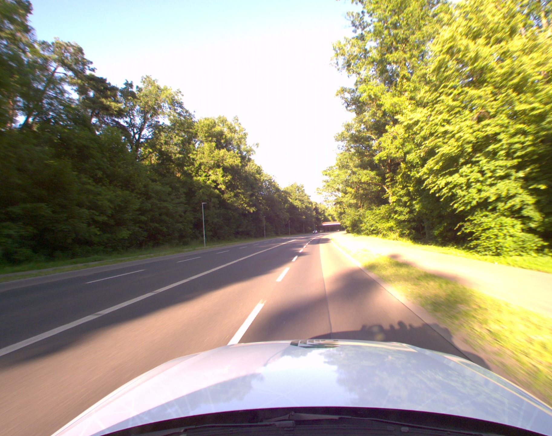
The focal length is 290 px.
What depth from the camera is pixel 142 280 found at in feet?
33.2

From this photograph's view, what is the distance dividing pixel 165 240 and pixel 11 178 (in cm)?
1499

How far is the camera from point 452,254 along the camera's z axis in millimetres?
14132

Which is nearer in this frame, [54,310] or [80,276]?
[54,310]

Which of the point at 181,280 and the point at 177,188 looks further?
the point at 177,188

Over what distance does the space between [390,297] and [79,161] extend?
28.7 meters

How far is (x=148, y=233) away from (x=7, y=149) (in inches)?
662

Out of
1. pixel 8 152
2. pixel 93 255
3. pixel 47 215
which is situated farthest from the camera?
pixel 93 255

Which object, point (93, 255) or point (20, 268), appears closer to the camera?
point (20, 268)

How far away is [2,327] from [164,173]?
41.6m

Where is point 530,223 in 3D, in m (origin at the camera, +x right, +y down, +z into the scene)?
(10.14, 0.23, 10.52)

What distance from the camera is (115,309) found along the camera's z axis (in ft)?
20.6

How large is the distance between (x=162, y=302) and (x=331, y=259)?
10.1 meters

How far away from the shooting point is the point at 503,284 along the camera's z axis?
6766mm

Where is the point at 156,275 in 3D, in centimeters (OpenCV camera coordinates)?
(-430, 209, 1131)

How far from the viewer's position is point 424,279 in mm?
7944

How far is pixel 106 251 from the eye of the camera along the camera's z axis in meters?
24.6

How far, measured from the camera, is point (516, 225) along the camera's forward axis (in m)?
10.8

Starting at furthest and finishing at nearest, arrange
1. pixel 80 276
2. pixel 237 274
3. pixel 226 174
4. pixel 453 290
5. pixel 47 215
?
pixel 226 174 → pixel 47 215 → pixel 80 276 → pixel 237 274 → pixel 453 290

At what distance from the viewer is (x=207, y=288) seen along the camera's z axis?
27.1 ft

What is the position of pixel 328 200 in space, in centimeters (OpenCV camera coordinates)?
(1467, -480, 7901)

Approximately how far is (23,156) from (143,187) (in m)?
13.6

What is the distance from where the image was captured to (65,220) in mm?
19390
